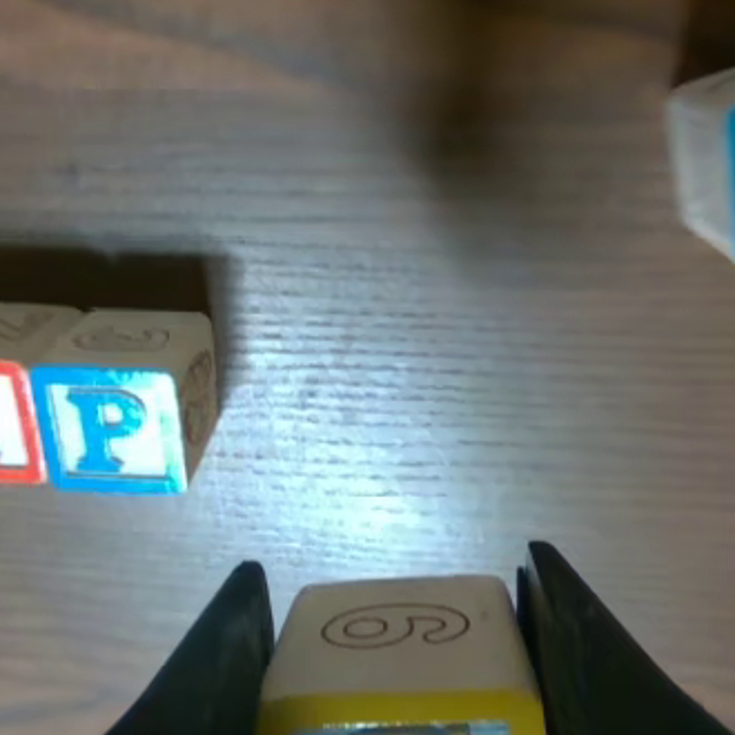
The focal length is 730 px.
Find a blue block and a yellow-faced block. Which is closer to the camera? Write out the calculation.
Blue block: pixel (108, 408), depth ~ 14.6 cm
Yellow-faced block: pixel (399, 667), depth ~ 7.8 cm
Depths: 7.8 < 14.6
Answer: yellow-faced block
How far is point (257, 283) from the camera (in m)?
0.17
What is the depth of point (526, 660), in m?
0.08
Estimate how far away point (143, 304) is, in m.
0.17
